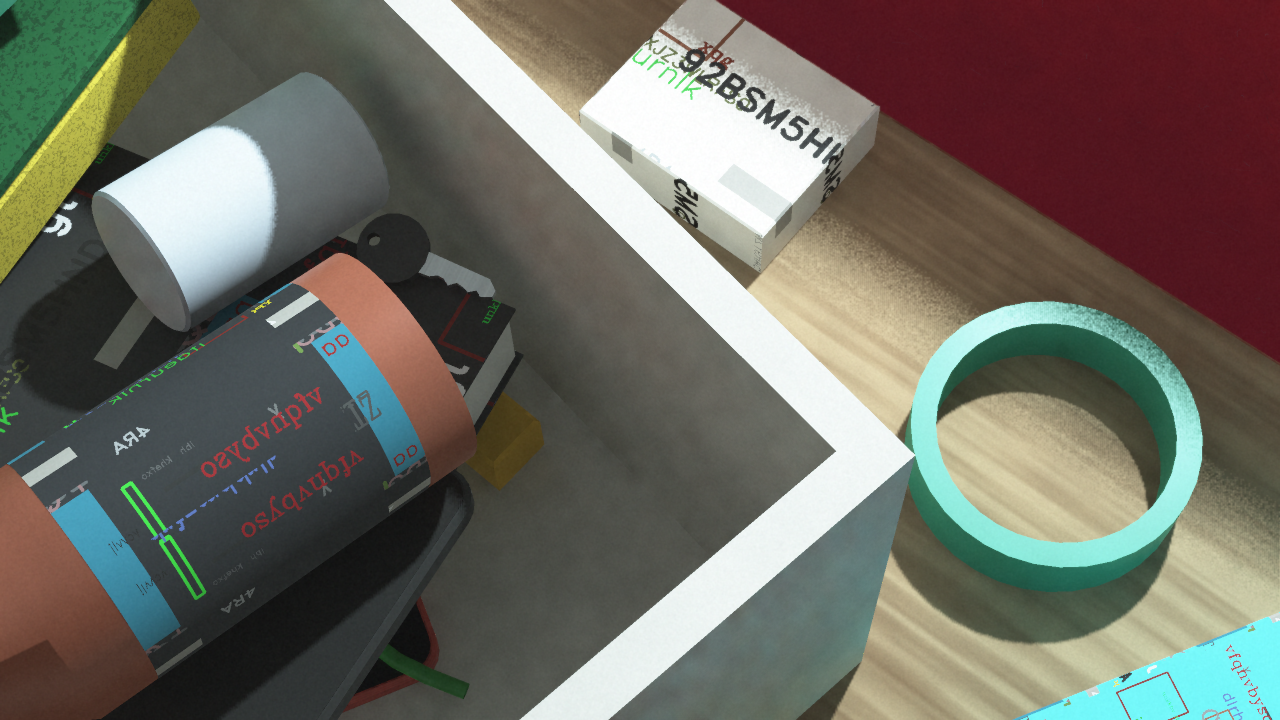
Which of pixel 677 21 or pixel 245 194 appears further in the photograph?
pixel 677 21

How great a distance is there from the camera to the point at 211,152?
543 millimetres

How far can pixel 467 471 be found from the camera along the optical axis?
636mm

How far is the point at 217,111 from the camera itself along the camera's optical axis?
0.699 m

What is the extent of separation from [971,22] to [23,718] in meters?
0.586

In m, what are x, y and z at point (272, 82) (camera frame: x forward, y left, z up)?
(0.690, 0.132, 0.099)

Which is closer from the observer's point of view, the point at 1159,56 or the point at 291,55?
the point at 291,55

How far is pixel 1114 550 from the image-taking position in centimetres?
59.5

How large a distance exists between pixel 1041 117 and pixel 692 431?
0.436m

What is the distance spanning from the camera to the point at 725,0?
3.382 feet

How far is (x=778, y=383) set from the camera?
0.463m

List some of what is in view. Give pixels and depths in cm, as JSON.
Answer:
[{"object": "box", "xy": [730, 129], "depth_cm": 66.1}, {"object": "cube", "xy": [506, 442], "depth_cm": 61.6}]

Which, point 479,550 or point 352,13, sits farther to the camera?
point 479,550

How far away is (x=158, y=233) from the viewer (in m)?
0.528

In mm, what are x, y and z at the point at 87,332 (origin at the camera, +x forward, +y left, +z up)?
(564, 162, 8)

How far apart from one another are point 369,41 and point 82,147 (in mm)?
95

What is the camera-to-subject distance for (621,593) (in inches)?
24.26

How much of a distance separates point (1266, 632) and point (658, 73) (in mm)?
278
